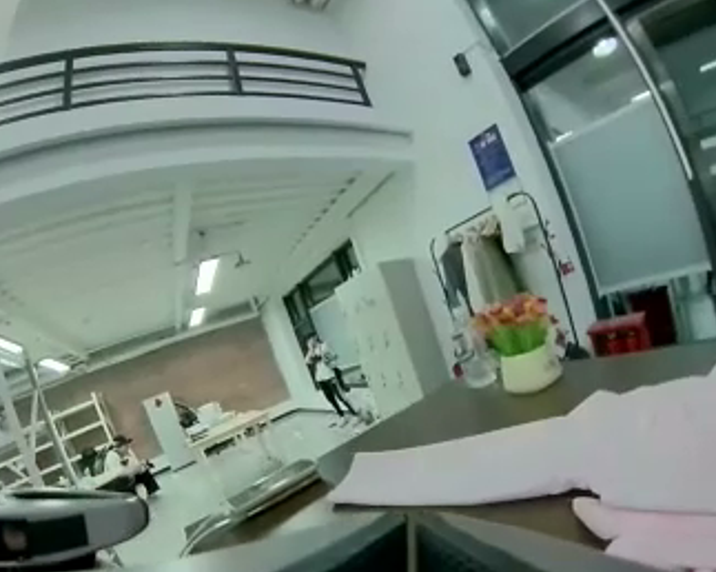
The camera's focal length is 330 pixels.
**Question:** Distance from camera to point x=205, y=187: does it exceed 4 ft? Return a boolean.
**Answer:** True

**Question:** Find out if point x=641, y=435 is farther than 0.6 ft from the camera
Return a boolean.
**Answer:** True

**Question:** Depth of point x=637, y=519 from the viewer? Answer in feet. Leave out the unit.
**Answer:** 0.5

**Question:** Find the depth of point x=353, y=227. Answer in feet. Leave out the unit.
**Answer:** 13.8

**Question:** How far is point x=182, y=100 from where the picture was taken? Answer in feet. Leave out the unit.
**Answer:** 6.8

